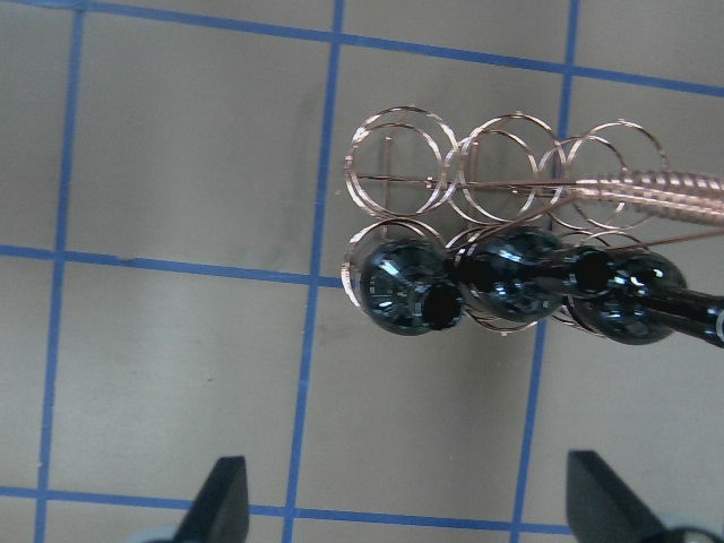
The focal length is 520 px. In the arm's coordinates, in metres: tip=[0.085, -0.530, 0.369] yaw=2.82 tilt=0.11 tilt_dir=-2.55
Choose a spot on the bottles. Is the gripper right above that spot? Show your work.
Bottles: at (515, 277)
Going straight down, the gripper lands at: (352, 329)
Gap right in the picture ≈ 0.104 m
Gap up in the picture ≈ 0.052 m
Picture right, in the arm's axes = (cos(yaw), sin(yaw)) = (cos(2.82), sin(2.82)) = (-0.949, 0.316)
Picture up, in the arm's axes = (-sin(yaw), cos(yaw)) = (-0.316, -0.949)
Move = gap right * picture right + gap up * picture up = 0.104 * (-0.949, 0.316) + 0.052 * (-0.316, -0.949) = (-0.115, -0.016) m
Target = tip + move = (0.085, -0.530) + (-0.115, -0.016) = (-0.030, -0.546) m
Distance to move = sqrt((-0.115)^2 + (-0.016)^2) = 0.116 m
Lined up (within 0.02 m)? 0.116 >= 0.02, so no
